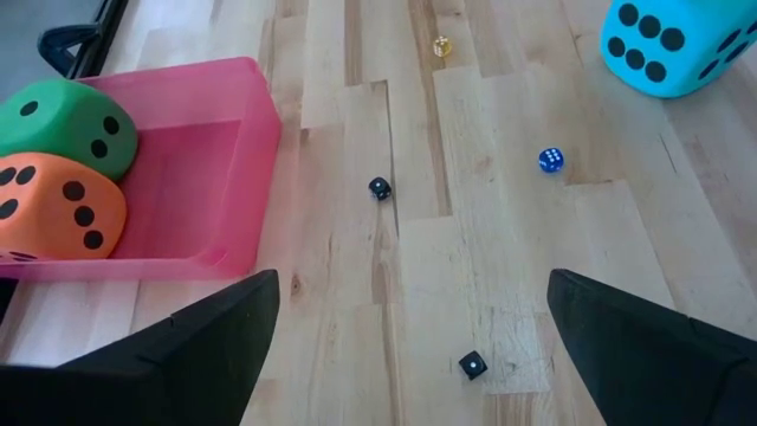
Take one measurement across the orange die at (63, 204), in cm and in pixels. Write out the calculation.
Real size ≈ 8.1 cm
Edges: (63, 157), (63, 258)
Size in the image = 258 - 157 = 101 px
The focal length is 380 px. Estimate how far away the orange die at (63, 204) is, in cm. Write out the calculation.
Distance from the camera = focal length · real size / size in the image = 380 · 8.1 / 101 = 30.5 cm
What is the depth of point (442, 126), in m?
0.34
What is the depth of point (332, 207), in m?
0.32
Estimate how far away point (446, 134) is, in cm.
33.4
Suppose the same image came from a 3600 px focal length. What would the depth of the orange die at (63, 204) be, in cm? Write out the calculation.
Distance from the camera = focal length · real size / size in the image = 3600 · 8.1 / 101 = 288.7 cm
